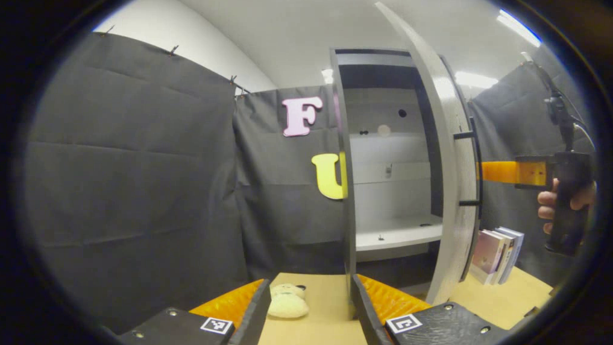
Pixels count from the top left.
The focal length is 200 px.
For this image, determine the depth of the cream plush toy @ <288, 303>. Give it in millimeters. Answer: 544 mm.
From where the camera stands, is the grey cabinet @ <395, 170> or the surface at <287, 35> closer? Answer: The grey cabinet @ <395, 170>.
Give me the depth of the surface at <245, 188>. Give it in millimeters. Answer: 1105 mm.
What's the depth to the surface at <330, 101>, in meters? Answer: 1.231 m.
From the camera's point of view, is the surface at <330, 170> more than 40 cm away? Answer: Yes.
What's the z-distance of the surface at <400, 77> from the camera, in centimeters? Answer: 54.0 cm.
